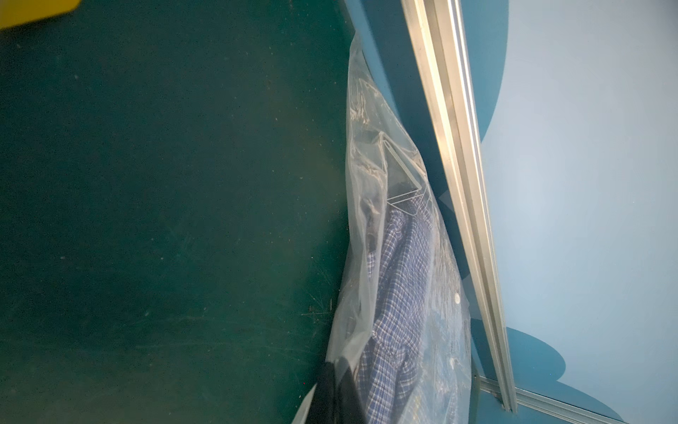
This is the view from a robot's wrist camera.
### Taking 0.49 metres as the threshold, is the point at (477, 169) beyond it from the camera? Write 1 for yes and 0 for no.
0

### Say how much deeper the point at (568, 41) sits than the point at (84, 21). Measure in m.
about 0.087 metres

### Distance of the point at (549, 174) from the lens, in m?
about 0.259 metres

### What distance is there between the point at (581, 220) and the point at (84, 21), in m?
about 0.441 metres

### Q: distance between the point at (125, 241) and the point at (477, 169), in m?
about 0.272 metres

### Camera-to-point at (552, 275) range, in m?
about 0.366 metres

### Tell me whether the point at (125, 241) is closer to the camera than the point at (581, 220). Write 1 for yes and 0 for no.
1

